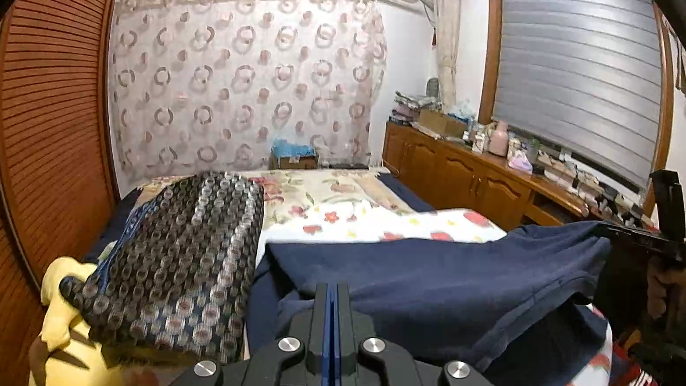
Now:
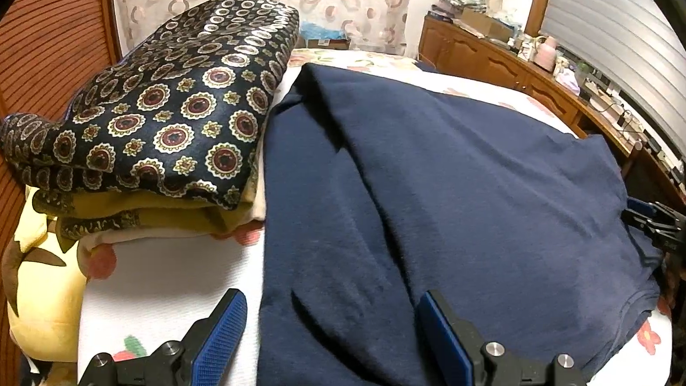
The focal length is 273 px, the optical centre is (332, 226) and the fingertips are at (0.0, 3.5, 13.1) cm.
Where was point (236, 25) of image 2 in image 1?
[218, 211]
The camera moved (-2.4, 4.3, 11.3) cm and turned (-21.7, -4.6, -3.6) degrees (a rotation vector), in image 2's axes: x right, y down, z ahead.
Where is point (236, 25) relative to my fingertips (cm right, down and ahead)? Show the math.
Match in image 1: (218, 211)
Lens distortion: too large to triangulate
Depth: about 19.9 cm
Right of the camera: about -9.3 cm
Down from the camera: about -19.5 cm
From the fingertips = (right, down, depth) - fingertips = (-9.3, -19.5, 19.9) - (0.0, 3.5, 13.1) = (-9.3, -23.0, 6.8) cm
Would the fingertips close on that exact spot? no
